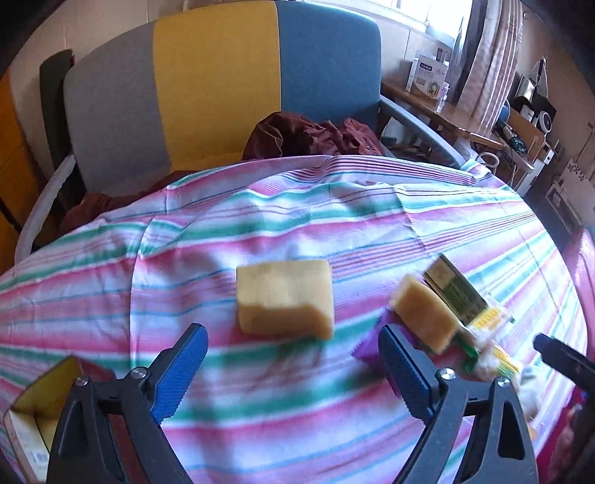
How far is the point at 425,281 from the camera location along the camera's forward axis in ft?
0.622

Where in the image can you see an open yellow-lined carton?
(37,409)

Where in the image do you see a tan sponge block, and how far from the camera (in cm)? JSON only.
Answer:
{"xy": [286, 298], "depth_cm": 15.1}

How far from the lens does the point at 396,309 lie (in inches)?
6.80

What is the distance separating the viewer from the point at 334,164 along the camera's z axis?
0.299 m

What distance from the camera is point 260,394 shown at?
0.158m

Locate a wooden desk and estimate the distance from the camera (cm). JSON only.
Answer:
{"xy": [446, 115], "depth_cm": 61.0}

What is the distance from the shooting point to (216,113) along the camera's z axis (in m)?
0.555

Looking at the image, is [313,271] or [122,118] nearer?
[313,271]

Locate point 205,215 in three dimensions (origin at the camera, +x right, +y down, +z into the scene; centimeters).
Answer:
(-9.9, -5.1, 24.3)

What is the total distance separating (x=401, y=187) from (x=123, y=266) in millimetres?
381

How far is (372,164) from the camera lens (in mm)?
312

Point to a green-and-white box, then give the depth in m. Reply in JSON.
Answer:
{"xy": [455, 290], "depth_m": 0.167}

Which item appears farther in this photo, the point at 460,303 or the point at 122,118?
the point at 122,118

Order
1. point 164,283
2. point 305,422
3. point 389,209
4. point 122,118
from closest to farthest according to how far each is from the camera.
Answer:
1. point 305,422
2. point 164,283
3. point 389,209
4. point 122,118

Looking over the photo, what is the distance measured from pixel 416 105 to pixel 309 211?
0.828 metres

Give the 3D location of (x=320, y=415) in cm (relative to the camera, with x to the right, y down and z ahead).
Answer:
(2.3, 12.4, 15.2)

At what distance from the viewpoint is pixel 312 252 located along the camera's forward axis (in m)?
0.233

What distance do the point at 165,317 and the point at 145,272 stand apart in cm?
5.6

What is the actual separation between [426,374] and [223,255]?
0.198 metres

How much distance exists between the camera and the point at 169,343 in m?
0.179
